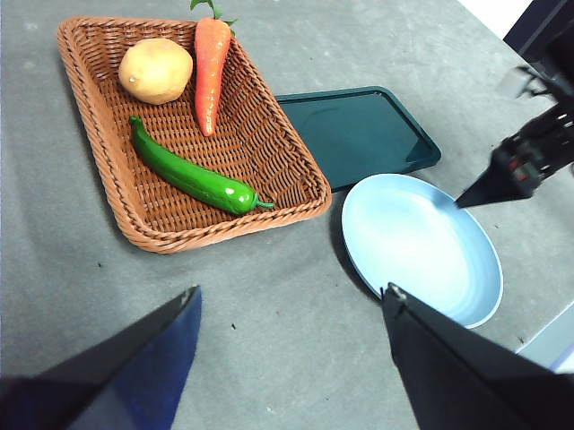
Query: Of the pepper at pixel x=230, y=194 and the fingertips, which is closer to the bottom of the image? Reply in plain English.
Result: The fingertips are closer to the bottom edge than the pepper at pixel x=230, y=194.
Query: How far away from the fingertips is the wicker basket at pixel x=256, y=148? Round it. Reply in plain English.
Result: The straight-line distance between the gripper tips and the wicker basket is 34 centimetres.
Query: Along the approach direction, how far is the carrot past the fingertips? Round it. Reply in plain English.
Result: Counting only the direction the gripper points, the carrot is ahead of the jaw tips by 39 centimetres.
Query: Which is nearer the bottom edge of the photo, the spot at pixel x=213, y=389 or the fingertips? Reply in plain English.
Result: The spot at pixel x=213, y=389 is nearer the bottom of the photo than the fingertips.
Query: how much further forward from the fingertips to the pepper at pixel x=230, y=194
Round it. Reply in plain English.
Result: Depth-wise, along the approach, the pepper at pixel x=230, y=194 lies in front of the fingers by 24 centimetres.
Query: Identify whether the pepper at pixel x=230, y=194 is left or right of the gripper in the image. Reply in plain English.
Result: Horizontally, the pepper at pixel x=230, y=194 is offset from the gripper to the left.
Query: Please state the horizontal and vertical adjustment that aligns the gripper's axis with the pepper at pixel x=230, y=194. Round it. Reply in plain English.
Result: In the end effector's frame, pointing the fingers straight at the pepper at pixel x=230, y=194 calls for a shift of 6 centimetres left and 4 centimetres down.
